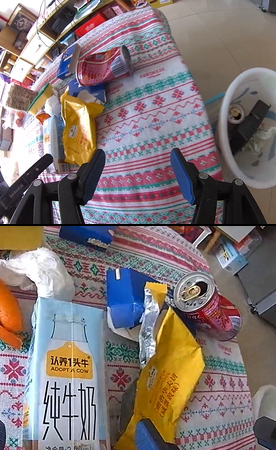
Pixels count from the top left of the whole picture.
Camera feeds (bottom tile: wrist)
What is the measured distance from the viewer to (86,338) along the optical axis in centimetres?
13.8

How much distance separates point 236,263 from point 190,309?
1.35 m

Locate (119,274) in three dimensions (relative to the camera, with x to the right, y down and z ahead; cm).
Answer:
(-1.5, -6.2, 21.1)

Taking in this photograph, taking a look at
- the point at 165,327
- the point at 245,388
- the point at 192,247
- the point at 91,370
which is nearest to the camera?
the point at 91,370

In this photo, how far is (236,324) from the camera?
24.7cm

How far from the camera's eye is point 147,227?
1.101ft

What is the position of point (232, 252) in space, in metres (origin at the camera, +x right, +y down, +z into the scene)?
(0.649, -0.550, 1.291)

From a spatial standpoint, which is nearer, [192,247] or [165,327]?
[165,327]

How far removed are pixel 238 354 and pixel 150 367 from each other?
8.27 inches

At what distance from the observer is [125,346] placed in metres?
0.20

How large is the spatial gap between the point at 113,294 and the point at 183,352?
8.0 cm

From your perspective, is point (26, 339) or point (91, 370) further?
point (26, 339)

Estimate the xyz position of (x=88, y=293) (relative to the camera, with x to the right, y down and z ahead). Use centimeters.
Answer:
(-4.5, -4.3, 20.6)

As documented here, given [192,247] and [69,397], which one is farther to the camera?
[192,247]

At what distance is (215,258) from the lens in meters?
1.38

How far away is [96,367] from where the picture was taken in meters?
0.13

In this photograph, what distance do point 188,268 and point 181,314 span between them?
14.1 cm

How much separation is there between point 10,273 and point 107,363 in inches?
4.28

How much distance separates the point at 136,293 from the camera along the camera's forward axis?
200 mm

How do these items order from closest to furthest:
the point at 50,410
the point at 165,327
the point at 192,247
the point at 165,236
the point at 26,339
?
1. the point at 50,410
2. the point at 26,339
3. the point at 165,327
4. the point at 165,236
5. the point at 192,247

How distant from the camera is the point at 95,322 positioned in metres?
0.15

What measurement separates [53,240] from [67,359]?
0.16 meters

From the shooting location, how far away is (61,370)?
4.67 inches
